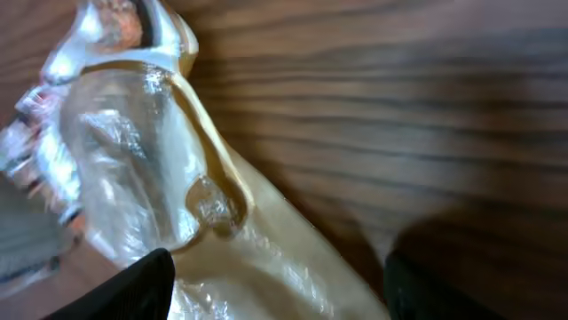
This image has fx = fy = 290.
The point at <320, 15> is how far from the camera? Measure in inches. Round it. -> Looks like 4 inches.
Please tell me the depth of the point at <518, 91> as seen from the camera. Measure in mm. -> Roughly 74 millimetres.
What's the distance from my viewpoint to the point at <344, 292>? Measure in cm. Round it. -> Its depth is about 10 centimetres.
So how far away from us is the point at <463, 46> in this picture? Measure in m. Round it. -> It's about 0.08 metres away.
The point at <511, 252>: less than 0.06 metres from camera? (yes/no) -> no
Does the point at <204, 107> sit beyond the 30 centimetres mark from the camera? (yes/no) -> no
